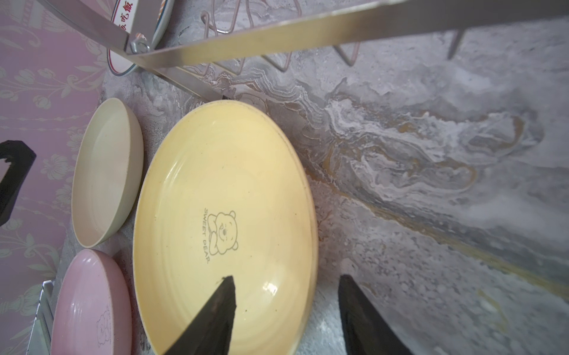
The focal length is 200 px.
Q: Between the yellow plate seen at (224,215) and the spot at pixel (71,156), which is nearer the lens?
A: the yellow plate seen at (224,215)
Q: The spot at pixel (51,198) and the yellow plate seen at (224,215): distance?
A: 52 cm
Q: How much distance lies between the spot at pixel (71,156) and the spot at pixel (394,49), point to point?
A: 63 cm
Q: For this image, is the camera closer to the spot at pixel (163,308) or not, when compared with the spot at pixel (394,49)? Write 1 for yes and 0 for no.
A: 0
